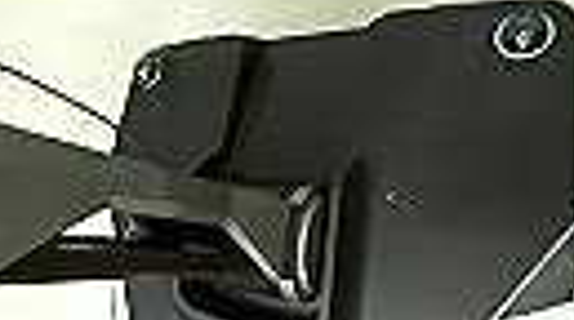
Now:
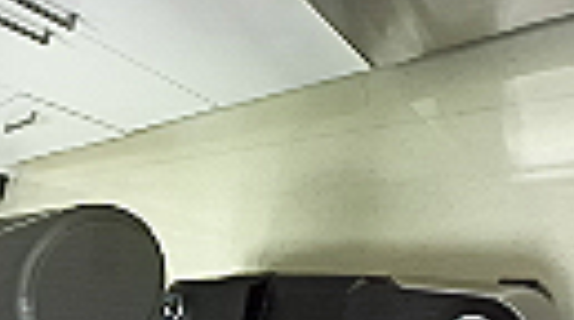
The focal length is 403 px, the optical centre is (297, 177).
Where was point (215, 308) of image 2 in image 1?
[203, 67]
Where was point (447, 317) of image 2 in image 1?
[488, 25]
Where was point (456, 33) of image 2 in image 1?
out of view
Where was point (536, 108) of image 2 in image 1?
out of view
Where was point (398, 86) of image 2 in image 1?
out of view
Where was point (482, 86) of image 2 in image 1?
out of view
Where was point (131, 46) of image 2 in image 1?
out of view
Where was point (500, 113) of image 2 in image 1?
out of view
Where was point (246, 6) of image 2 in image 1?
out of view
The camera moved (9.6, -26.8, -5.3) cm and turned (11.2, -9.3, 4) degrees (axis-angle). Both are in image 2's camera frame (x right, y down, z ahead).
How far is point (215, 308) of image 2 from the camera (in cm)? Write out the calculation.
Match in image 1: (203, 67)
Lens distortion: small
Corrected for the turn = (203, 67) rotated by (-11.2, 9.3, -4) degrees = (268, 154)
Disparity in y = 154 - 308 = -154 px
Pixels from centre = 154 - 177 = -23 px
Depth = (focal length · move down - pixels from centre · move ahead) / disparity = (403 · (-26.8) - (-23) · (-5.3)) / (-154) = (-10800.4 - 121.9) / (-154) = -10922.3 / (-154) = 70.9 cm
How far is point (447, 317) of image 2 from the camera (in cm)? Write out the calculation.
Match in image 1: (488, 25)
Lens distortion: small
Corrected for the turn = (488, 25) rotated by (-11.2, 9.3, -4) degrees = (552, 85)
Disparity in y = 85 - 317 = -232 px
Pixels from centre = 85 - 177 = -92 px
Depth = (focal length · move down - pixels from centre · move ahead) / disparity = (403 · (-26.8) - (-92) · (-5.3)) / (-232) = (-10800.4 - 487.6) / (-232) = -11288 / (-232) = 48.7 cm
